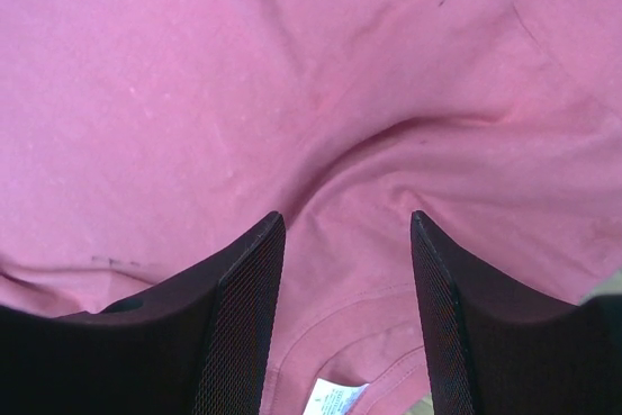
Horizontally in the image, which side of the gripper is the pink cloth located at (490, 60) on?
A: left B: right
B
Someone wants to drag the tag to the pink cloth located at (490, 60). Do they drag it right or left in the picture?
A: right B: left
A
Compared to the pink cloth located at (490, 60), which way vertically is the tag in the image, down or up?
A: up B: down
B
